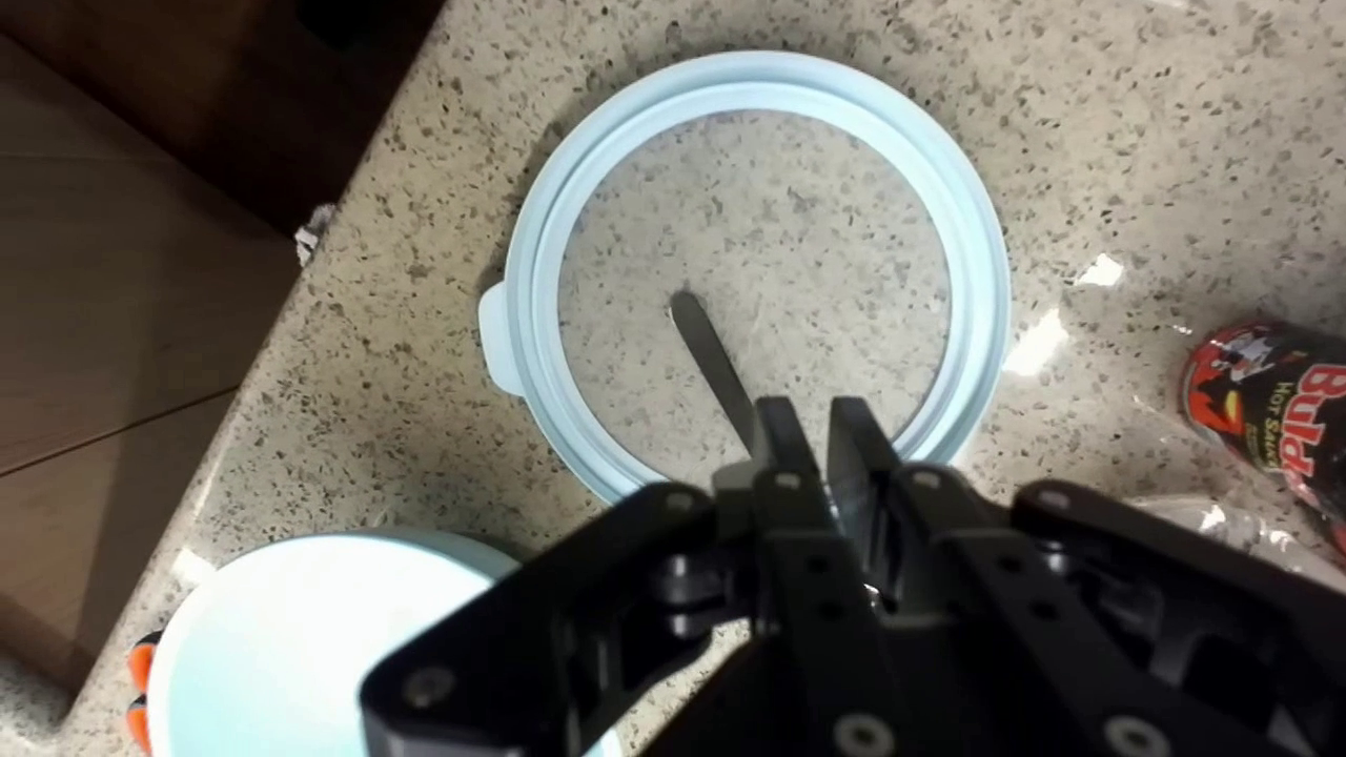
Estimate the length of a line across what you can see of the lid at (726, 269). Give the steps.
Physical size ≈ 19.4 cm
Opposite edges: (483, 298), (1001, 238)
Apparent size = sqrt((1001 - 483)^2 + (298 - 238)^2) = 521 px
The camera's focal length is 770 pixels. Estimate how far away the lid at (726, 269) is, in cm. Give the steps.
Distance from the camera = focal length * physical size / apparent size = 770 * 19.4 / 521 = 28.7 cm
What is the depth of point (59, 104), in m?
1.05
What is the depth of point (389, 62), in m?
1.15
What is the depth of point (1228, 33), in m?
0.26
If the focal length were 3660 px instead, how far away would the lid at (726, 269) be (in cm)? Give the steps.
Distance from the camera = focal length * physical size / apparent size = 3660 * 19.4 / 521 = 136.3 cm
